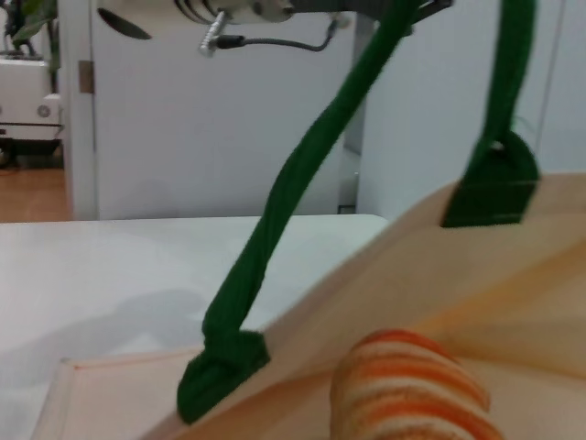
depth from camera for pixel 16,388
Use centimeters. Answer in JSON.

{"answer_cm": 43}

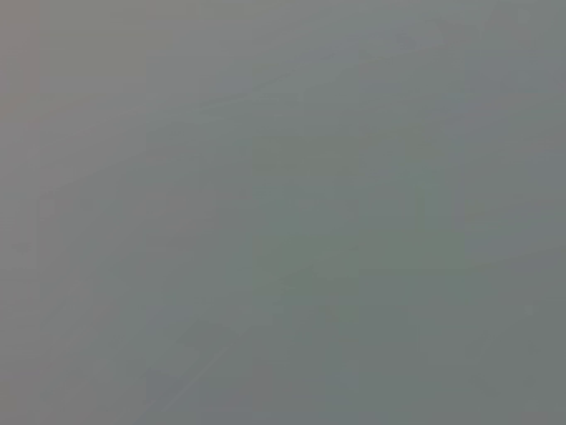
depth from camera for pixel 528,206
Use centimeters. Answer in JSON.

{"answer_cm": 35}

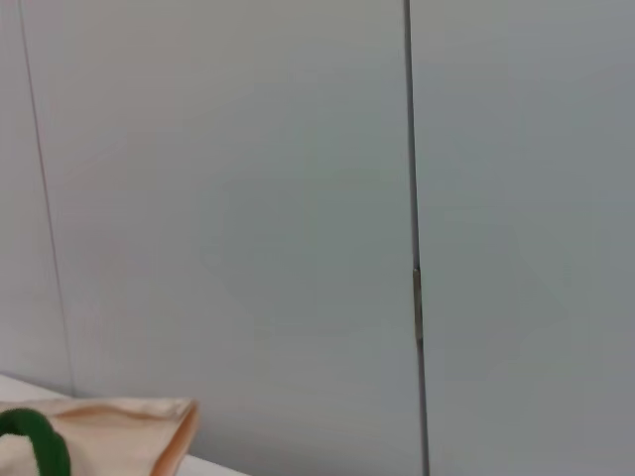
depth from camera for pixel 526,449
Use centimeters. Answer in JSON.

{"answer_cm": 36}

